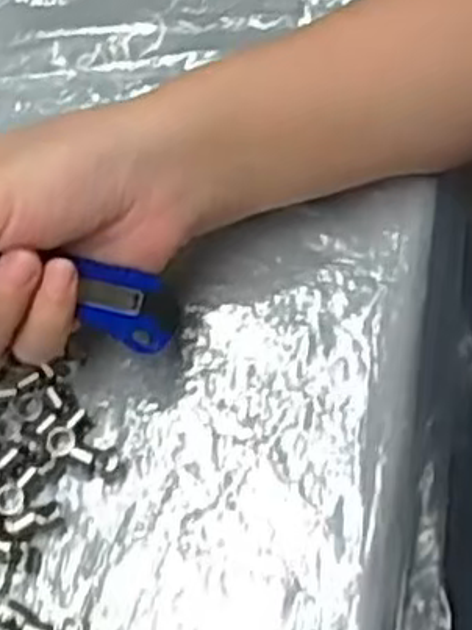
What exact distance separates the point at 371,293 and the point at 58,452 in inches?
5.13

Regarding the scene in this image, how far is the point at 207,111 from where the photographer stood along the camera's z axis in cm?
32.4

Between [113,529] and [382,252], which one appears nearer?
[113,529]

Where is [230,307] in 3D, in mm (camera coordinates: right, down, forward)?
(-2, -3, 381)

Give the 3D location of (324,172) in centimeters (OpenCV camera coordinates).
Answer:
(3.2, -5.2, 36.0)

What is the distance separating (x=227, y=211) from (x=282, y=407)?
7.4cm

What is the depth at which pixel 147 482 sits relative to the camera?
0.358 meters

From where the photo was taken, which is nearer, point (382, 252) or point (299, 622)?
point (299, 622)

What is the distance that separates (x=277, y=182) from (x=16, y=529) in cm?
15.1

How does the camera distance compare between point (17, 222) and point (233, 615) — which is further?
point (233, 615)

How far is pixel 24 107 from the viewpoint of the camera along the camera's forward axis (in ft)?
1.382

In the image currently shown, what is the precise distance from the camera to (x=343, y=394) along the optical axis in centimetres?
36.6

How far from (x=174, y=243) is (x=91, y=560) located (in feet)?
0.371

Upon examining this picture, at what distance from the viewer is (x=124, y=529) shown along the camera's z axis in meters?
0.352

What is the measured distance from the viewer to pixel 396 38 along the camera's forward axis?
0.343 m

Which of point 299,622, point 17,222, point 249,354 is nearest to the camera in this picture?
point 17,222

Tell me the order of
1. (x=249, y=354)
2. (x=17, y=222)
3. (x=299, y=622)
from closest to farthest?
(x=17, y=222), (x=299, y=622), (x=249, y=354)

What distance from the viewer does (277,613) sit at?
13.28 inches

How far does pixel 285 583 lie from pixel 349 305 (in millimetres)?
103

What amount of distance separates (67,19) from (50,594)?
23.7 centimetres

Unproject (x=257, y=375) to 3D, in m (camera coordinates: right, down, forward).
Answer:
(0.008, 0.022, 0.372)

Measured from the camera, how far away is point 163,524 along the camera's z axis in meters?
0.352

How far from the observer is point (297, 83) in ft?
1.101
